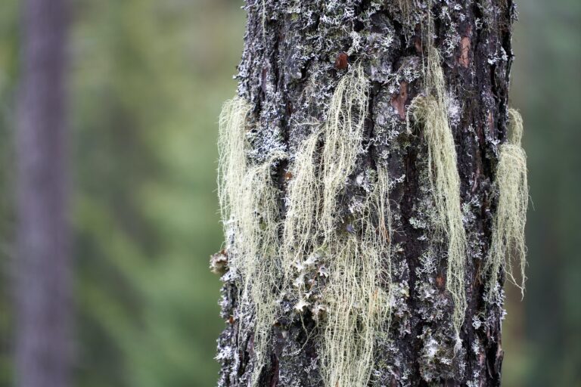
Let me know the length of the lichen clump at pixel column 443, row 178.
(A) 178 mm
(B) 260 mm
(B)
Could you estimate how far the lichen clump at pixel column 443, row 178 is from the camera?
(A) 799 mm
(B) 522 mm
(A)
